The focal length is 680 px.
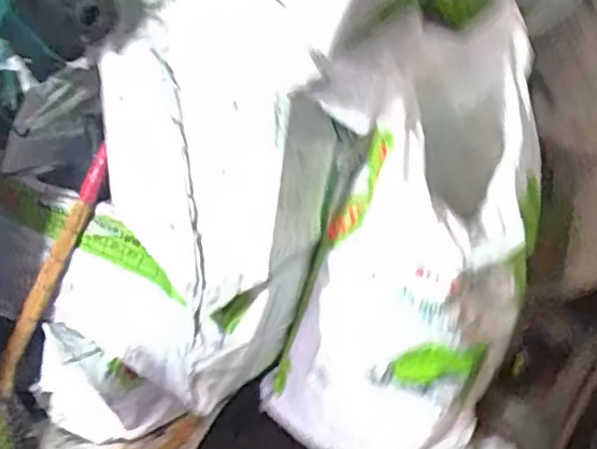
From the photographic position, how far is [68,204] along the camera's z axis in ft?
4.535

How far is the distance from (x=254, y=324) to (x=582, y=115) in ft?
3.468

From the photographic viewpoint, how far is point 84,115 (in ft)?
4.704

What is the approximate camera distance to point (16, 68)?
1.346 m

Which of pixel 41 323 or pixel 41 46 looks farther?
pixel 41 323

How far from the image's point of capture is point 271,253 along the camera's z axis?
47.03 inches

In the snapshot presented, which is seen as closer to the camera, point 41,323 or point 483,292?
point 483,292

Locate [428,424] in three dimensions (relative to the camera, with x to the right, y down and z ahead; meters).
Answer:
(0.250, 0.385, 1.322)

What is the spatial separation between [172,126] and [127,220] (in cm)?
25.8

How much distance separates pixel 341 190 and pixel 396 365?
0.356m

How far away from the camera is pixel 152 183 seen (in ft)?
4.316

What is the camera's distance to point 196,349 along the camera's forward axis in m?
1.231

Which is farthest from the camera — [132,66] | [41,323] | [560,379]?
[560,379]

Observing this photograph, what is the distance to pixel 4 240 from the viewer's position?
155.0 cm

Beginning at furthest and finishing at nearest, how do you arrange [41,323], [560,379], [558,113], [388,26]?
[558,113] → [560,379] → [41,323] → [388,26]

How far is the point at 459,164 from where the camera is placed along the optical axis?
1.481 metres

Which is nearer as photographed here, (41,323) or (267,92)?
(267,92)

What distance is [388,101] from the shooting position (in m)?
1.174

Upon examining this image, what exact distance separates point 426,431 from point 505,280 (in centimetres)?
33.6

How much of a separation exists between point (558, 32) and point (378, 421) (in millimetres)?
962

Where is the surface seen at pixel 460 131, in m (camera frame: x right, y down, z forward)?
(0.328, -0.187, 1.403)

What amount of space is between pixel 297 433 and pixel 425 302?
58.5 cm

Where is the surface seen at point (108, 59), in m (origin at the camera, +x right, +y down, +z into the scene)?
(-0.357, -0.309, 1.262)
